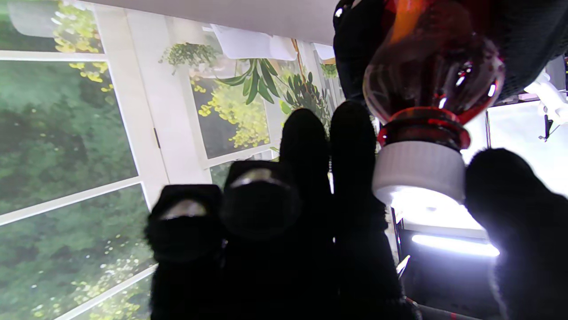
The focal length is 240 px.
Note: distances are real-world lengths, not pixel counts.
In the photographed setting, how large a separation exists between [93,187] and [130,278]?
0.18 metres

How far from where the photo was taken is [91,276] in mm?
389

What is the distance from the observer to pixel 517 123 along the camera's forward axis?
217.5 cm

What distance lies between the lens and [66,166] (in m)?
0.36

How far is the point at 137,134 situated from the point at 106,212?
0.14 metres

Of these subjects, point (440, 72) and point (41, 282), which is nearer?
point (440, 72)

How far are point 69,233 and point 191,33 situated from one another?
1.358 ft

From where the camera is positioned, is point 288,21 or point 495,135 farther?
point 495,135

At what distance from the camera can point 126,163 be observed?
0.42m

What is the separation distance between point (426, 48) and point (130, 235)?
50.7 cm

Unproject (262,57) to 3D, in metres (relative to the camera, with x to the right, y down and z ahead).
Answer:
(-0.072, -0.267, 0.640)

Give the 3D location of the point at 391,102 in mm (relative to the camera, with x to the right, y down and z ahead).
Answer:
(42, -23, 100)

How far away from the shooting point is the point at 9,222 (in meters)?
0.32

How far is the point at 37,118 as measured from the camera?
339 mm

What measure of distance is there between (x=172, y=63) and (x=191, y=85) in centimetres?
5.1

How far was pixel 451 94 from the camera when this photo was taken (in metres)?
0.09

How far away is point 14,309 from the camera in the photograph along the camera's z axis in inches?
12.90

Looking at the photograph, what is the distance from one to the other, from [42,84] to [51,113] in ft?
0.14

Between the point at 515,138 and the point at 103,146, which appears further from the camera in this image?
the point at 515,138

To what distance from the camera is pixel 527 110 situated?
2.13m

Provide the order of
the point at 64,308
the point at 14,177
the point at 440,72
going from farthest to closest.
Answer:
the point at 64,308 → the point at 14,177 → the point at 440,72

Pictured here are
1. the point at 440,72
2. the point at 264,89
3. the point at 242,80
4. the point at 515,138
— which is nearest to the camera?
the point at 440,72

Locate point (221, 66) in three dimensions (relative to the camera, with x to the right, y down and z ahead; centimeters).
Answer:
(-15.5, -20.7, 54.5)
